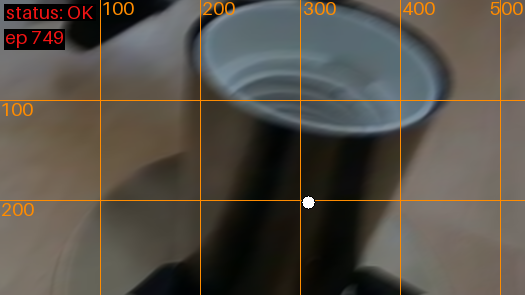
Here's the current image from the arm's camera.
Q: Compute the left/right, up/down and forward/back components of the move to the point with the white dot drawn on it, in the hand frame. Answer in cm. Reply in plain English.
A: You'd move 0.4 cm right, 2.9 cm up and 2.1 cm back.
